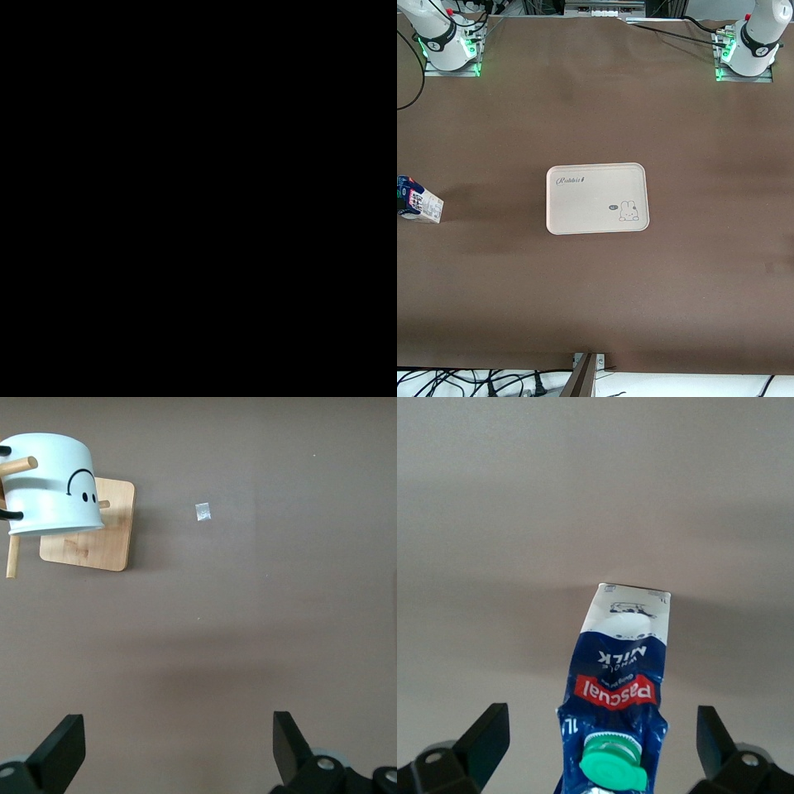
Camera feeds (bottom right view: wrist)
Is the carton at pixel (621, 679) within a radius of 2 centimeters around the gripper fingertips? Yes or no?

no

